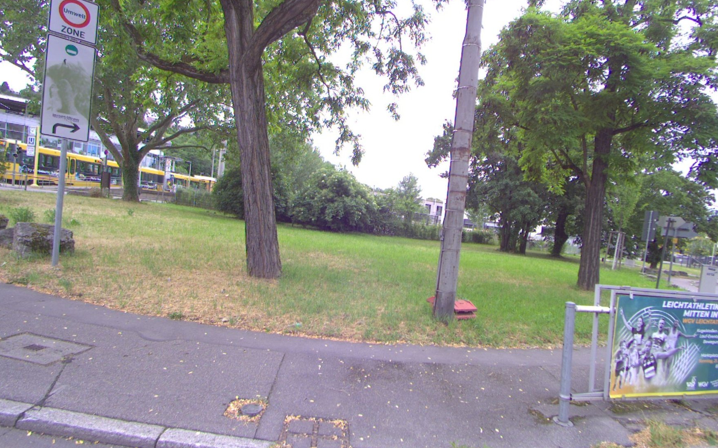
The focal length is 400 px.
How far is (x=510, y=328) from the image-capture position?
572 cm

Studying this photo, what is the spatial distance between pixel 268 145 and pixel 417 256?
9.14 metres

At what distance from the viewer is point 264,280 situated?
6977 mm

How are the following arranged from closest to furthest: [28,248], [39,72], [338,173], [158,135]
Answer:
[39,72], [28,248], [338,173], [158,135]

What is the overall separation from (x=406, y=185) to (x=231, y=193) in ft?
158

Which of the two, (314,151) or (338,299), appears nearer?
(338,299)

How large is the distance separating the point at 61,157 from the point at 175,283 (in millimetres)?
40623

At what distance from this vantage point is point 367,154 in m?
11.9

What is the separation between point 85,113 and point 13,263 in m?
2.44

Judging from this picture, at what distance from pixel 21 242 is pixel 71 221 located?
5.54m

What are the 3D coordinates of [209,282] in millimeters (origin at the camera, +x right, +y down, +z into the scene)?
(-2398, 905, 6537)

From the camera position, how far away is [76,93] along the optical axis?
246 inches

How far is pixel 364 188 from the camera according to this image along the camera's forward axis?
2625 cm

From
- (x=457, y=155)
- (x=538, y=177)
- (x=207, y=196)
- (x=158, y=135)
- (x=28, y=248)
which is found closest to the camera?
(x=457, y=155)

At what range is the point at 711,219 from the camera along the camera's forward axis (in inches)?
1373

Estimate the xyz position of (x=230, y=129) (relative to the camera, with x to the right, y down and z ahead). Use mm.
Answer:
(-7340, -5181, 23520)

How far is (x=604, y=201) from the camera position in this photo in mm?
10802

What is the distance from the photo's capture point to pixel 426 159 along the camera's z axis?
27.2 m

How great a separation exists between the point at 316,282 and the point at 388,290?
4.40 feet

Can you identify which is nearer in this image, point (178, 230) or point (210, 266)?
point (210, 266)

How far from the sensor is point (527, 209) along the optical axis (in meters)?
23.3

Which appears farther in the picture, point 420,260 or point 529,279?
point 420,260

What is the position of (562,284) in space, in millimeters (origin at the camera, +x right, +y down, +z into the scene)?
(5881, 1678, 11491)
